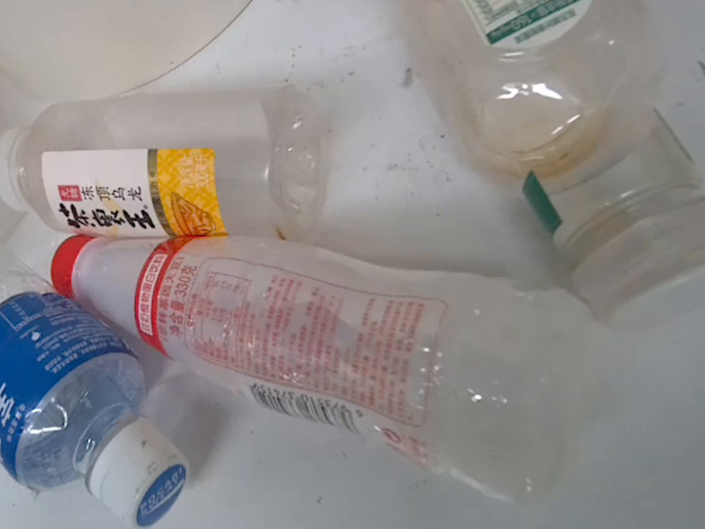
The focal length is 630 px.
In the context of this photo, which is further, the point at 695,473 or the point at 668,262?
the point at 695,473

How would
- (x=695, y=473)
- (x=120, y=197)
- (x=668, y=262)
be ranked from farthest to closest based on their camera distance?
(x=120, y=197)
(x=695, y=473)
(x=668, y=262)

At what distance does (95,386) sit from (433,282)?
119 millimetres

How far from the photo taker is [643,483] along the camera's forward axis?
0.218 m

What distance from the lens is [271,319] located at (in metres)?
0.197

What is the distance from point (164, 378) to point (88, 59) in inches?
6.02

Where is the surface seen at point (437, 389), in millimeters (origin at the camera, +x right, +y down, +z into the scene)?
(20, 30, 177)

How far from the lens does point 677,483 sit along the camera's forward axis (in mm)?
217

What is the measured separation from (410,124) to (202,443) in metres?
0.148

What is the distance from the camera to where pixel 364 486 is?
23.1 cm

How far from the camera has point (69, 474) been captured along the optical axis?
210 mm

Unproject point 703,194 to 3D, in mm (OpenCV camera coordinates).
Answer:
(90, -18, 205)

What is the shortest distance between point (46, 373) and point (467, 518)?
0.146 meters

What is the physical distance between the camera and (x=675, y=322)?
9.14 inches

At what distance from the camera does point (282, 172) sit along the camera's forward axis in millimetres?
229

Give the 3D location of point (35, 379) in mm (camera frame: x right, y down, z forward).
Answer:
(-109, 38, 200)

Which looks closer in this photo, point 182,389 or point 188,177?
point 188,177

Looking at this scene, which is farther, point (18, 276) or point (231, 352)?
point (18, 276)

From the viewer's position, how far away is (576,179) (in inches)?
8.33

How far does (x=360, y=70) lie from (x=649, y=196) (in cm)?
13.1

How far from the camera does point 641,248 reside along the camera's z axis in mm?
198

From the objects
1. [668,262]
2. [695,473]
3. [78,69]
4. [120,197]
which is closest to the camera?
[668,262]

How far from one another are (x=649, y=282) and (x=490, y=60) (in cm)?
7.4
